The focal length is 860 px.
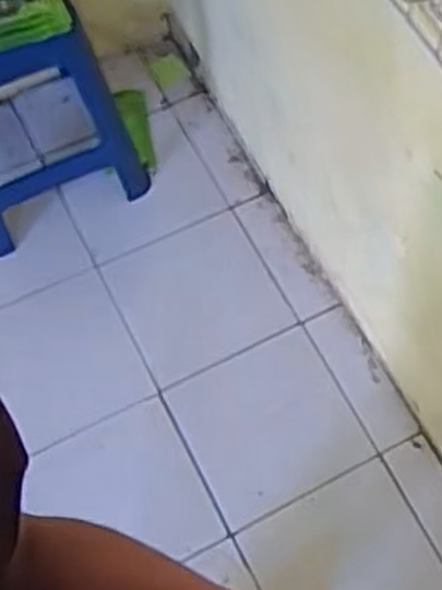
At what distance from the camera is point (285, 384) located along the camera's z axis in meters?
1.574

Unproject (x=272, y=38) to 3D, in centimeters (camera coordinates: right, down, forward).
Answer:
(9.3, -45.3, 153.6)

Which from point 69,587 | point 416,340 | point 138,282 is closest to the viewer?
point 69,587

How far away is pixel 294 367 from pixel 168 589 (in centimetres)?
120.7

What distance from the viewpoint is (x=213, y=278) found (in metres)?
1.695

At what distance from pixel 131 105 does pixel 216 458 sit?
0.813 metres

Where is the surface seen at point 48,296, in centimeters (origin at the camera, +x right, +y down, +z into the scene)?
(-33.9, 0.4, 178.7)

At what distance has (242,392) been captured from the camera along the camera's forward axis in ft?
5.186

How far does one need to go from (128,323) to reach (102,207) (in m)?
0.259

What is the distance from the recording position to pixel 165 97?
1891mm

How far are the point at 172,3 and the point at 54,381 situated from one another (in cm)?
77.0

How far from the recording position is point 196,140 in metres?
1.842

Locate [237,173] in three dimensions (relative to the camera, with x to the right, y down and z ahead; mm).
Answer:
(36, -248, 1777)

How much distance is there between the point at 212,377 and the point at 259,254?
267 mm

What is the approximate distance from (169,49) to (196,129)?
0.669 feet

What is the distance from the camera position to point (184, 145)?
1847mm

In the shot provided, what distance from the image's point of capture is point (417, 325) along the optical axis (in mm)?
1394

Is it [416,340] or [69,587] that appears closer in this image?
[69,587]

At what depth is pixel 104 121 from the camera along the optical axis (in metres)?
1.677

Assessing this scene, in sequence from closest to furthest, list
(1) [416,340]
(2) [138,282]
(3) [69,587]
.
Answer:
(3) [69,587]
(1) [416,340]
(2) [138,282]

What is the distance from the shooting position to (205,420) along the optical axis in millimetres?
1573
